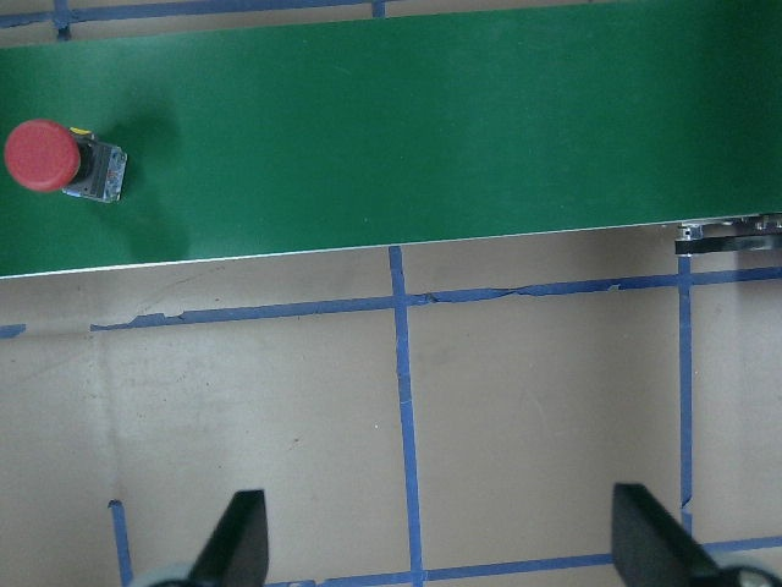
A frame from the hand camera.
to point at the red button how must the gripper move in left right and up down left 21.0cm, up 11.9cm
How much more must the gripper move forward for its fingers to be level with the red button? 17.2cm
